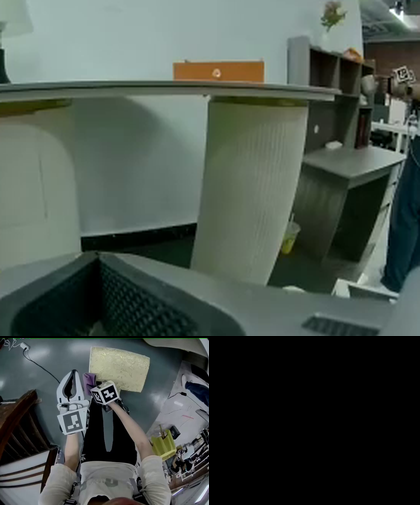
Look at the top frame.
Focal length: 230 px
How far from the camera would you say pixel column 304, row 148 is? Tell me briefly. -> Pixel column 304, row 148 is at a depth of 142.7 cm.
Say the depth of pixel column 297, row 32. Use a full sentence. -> Along the camera's viewing axis, pixel column 297, row 32 is 124.2 cm out.
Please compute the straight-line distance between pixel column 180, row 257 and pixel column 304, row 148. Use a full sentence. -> The actual distance between pixel column 180, row 257 and pixel column 304, row 148 is close to 90.6 cm.
